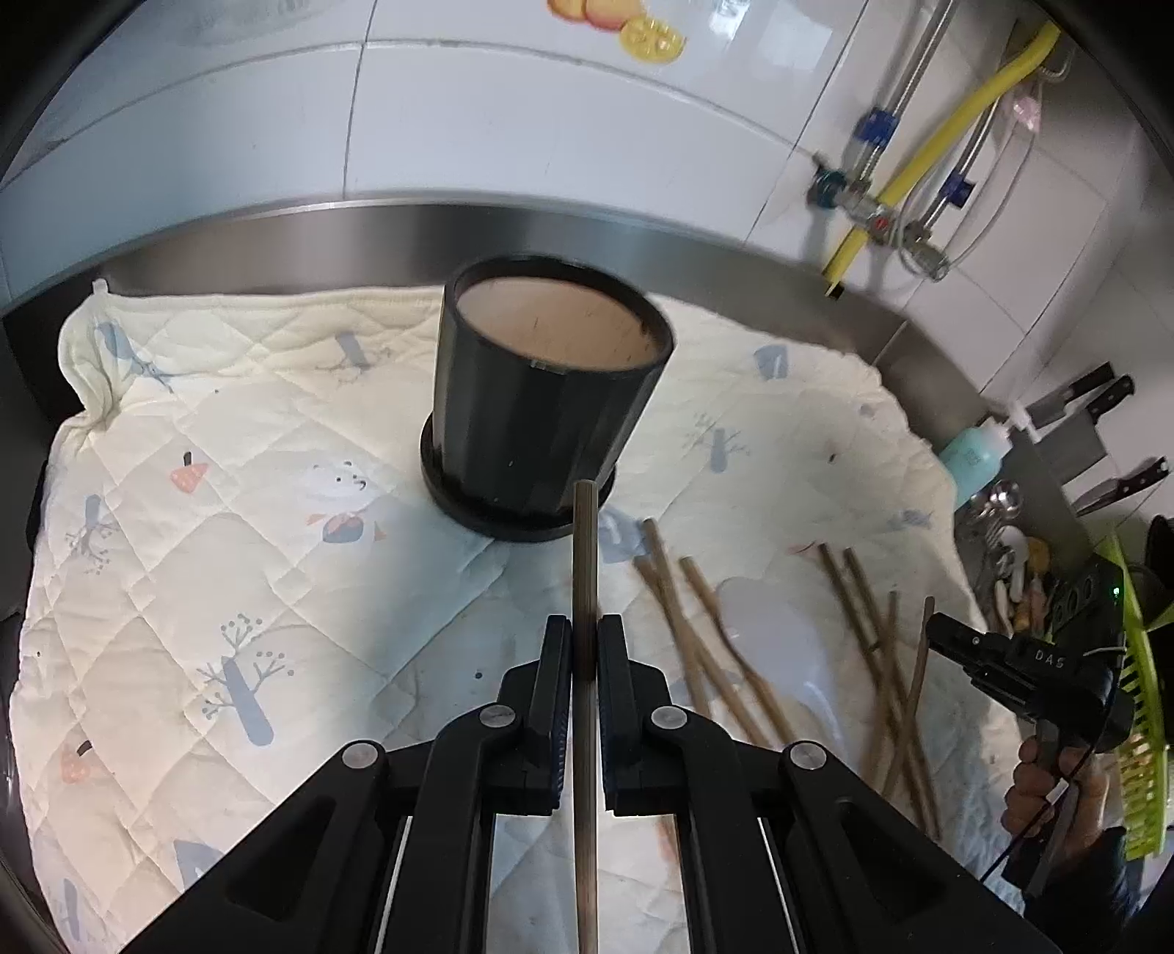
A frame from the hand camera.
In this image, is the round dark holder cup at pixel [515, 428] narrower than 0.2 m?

Yes

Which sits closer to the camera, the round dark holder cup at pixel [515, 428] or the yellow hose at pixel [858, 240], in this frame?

That would be the round dark holder cup.

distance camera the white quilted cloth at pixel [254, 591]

Somewhere near 6.7 in.

